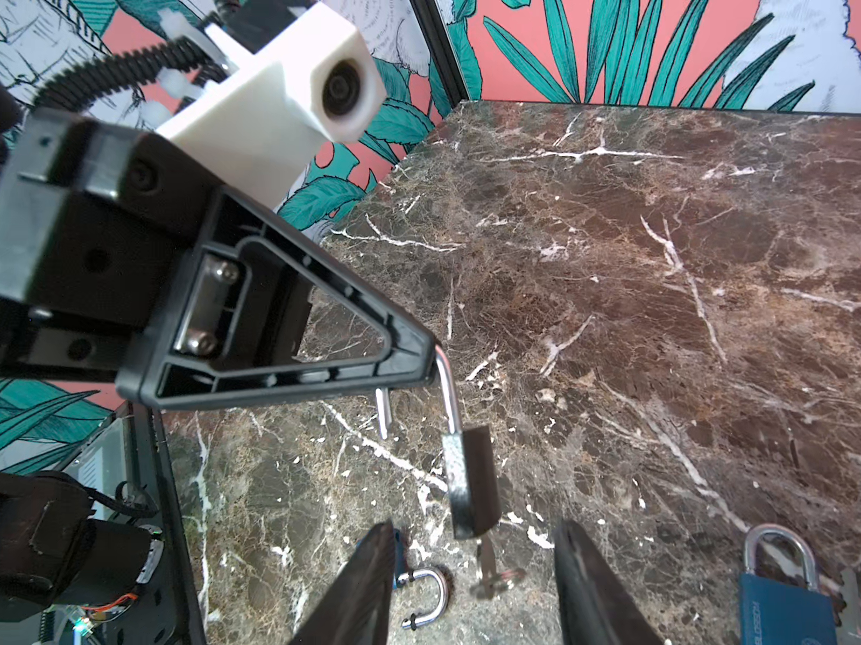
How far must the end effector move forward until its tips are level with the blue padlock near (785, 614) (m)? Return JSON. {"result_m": 0.038}
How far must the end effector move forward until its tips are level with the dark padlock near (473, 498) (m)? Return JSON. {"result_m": 0.011}
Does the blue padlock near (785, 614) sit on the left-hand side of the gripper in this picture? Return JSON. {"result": false}
